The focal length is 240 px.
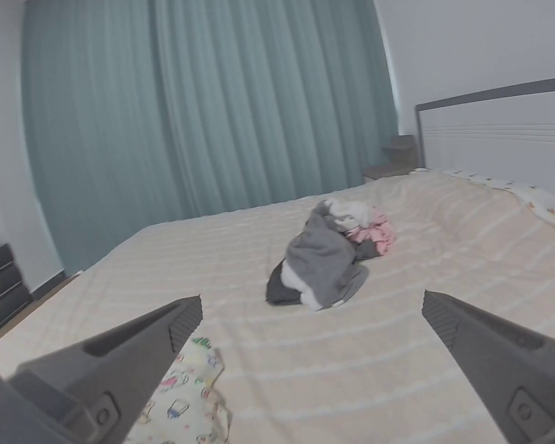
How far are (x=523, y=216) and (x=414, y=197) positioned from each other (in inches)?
16.87

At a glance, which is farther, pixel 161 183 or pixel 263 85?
pixel 161 183

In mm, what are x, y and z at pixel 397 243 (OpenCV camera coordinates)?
(371, 78, 689)

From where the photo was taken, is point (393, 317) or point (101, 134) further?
point (101, 134)

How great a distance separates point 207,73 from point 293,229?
1.28 meters

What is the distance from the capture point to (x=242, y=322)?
0.55m

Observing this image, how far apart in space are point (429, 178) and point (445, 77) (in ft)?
1.88

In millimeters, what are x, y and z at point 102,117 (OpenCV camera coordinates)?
(-1431, -760, 1560)

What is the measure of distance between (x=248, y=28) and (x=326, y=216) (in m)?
1.53

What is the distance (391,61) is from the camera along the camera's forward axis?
4.584 ft

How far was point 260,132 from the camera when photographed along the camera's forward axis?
63.09 inches

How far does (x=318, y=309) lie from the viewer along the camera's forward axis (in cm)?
52.5

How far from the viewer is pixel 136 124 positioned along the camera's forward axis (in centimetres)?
157.8

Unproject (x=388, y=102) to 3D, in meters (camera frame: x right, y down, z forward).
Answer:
(0.848, -0.903, 1.542)

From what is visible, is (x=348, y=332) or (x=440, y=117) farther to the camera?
(x=440, y=117)

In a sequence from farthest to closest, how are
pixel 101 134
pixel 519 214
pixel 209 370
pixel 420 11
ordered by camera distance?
pixel 101 134 > pixel 420 11 > pixel 519 214 > pixel 209 370

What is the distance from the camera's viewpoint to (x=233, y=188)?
173.3cm

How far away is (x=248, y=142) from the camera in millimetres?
1623

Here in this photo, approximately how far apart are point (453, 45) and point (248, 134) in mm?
1373

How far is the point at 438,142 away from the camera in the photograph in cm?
111.3

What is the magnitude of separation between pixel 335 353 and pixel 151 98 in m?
1.89

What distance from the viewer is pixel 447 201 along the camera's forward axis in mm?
667

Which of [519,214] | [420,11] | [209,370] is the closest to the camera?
[209,370]
